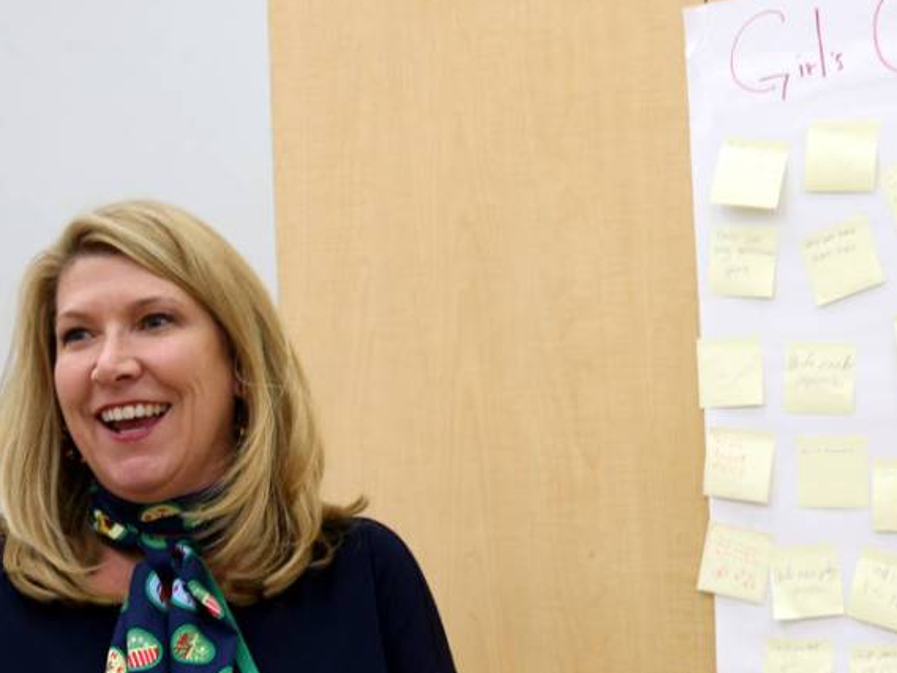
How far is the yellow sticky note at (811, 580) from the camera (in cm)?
144.0
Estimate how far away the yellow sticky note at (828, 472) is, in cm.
143.3
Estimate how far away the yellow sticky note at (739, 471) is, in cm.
146.7
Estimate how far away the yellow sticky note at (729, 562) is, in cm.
147.1
